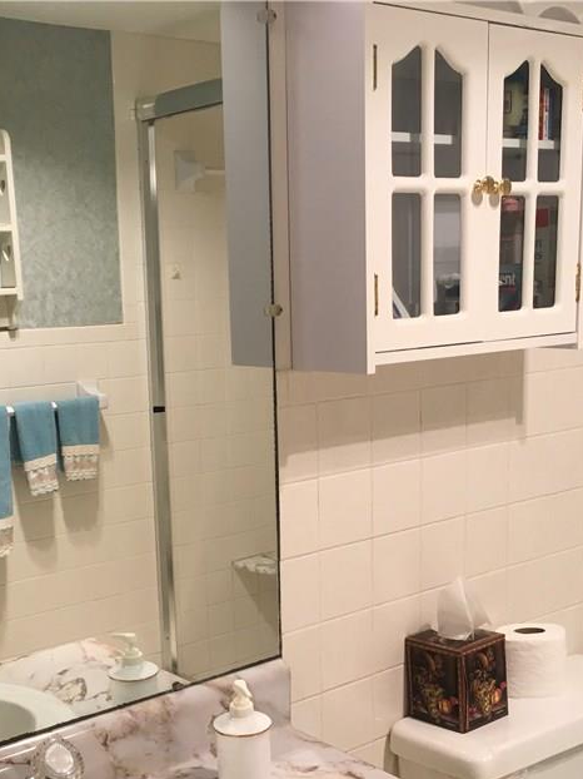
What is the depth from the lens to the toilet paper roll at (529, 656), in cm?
180.3
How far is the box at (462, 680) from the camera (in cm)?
168.8
